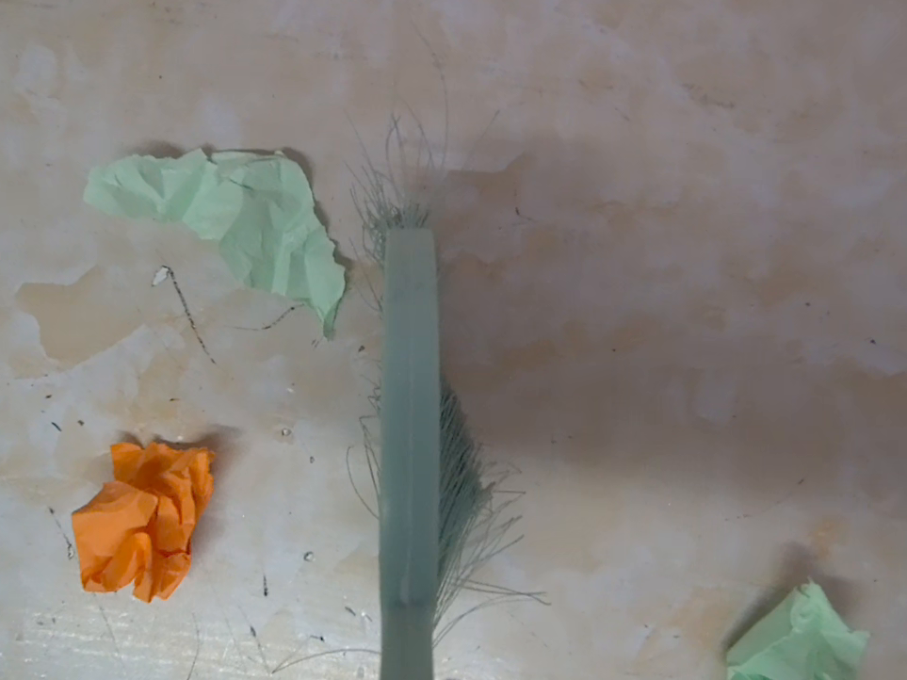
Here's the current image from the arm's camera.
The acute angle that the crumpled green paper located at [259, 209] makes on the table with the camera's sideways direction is 26 degrees.
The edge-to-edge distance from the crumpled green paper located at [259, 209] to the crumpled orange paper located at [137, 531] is 5.1 cm.
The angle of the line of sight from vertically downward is 5 degrees.
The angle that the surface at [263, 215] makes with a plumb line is 89 degrees.
